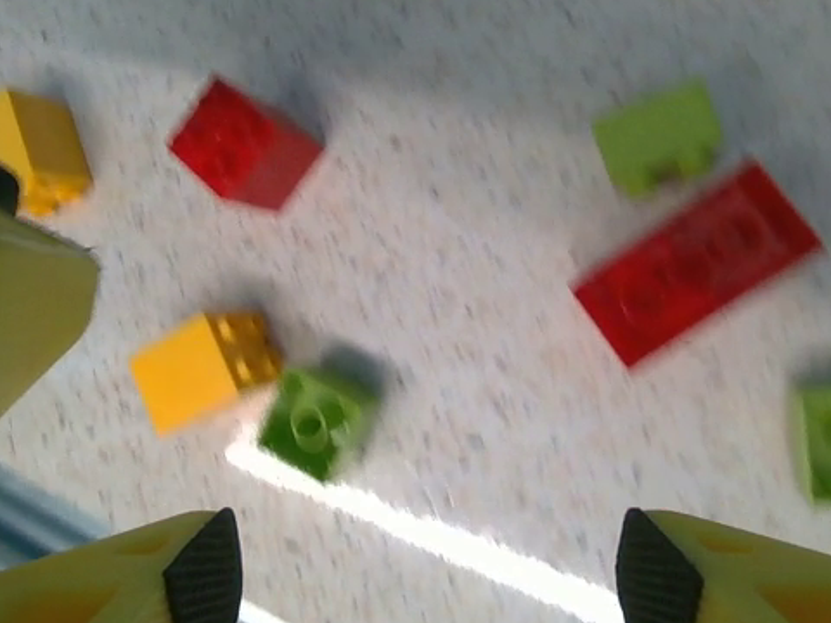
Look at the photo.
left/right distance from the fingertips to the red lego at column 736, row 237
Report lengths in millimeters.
The lateral shift required before the jaws line up with the red lego at column 736, row 237 is 88 millimeters right.
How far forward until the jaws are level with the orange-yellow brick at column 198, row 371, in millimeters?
Looking down the gripper's axis, the fingertips are behind the orange-yellow brick at column 198, row 371 by 132 millimeters.
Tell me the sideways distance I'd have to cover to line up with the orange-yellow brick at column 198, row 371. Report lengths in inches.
The lateral move that lines the hand up with the orange-yellow brick at column 198, row 371 is 3.1 inches left.
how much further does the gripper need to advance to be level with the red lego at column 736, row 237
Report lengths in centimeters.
The forward distance from the fingertips along the gripper's axis to the red lego at column 736, row 237 is 11.1 centimeters.
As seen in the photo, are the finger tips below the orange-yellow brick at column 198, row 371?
Yes.
